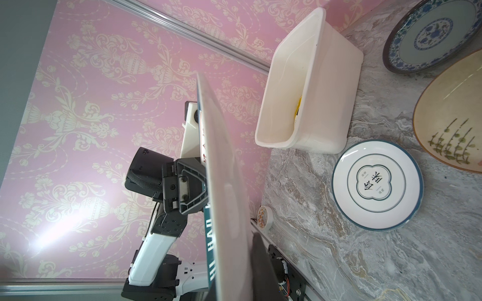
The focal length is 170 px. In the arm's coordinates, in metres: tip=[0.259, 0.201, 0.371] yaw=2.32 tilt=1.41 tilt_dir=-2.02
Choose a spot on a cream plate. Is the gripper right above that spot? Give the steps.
Cream plate: at (439, 117)
Spot straight below the gripper: right of the image
Offset right in the image ≈ 0.064 m, after correcting for the viewing angle (in raw pixels, the point is left of the landing spot)
Offset up in the image ≈ 0.204 m
Image right, in the arm's axes = (cos(yaw), sin(yaw)) = (cos(2.32), sin(2.32)) = (-0.681, 0.732)
Image up, in the arm's axes = (-sin(yaw), cos(yaw)) = (-0.732, -0.681)
Move = offset right · image right + offset up · image up = 0.064 · (-0.681, 0.732) + 0.204 · (-0.732, -0.681) = (-0.193, -0.092) m
Target = tip + move = (0.259, 0.201) + (-0.193, -0.092) = (0.066, 0.109) m
Distance to move = √((-0.193)² + (-0.092)²) = 0.214 m
Lined up (within 0.02 m)? 0.214 ≥ 0.02, so no
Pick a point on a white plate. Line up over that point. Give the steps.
White plate: at (377, 181)
Spot straight below the gripper: right of the image
Offset right in the image ≈ -0.074 m
Offset up in the image ≈ 0.163 m
Image right, in the arm's axes = (cos(yaw), sin(yaw)) = (cos(2.32), sin(2.32)) = (-0.681, 0.732)
Image up, in the arm's axes = (-sin(yaw), cos(yaw)) = (-0.732, -0.681)
Move = offset right · image right + offset up · image up = -0.074 · (-0.681, 0.732) + 0.163 · (-0.732, -0.681) = (-0.069, -0.165) m
Target = tip + move = (0.259, 0.201) + (-0.069, -0.165) = (0.190, 0.036) m
Distance to move = √((-0.069)² + (-0.165)²) = 0.179 m
Already lined up (within 0.02 m)? 0.179 ≥ 0.02, so no
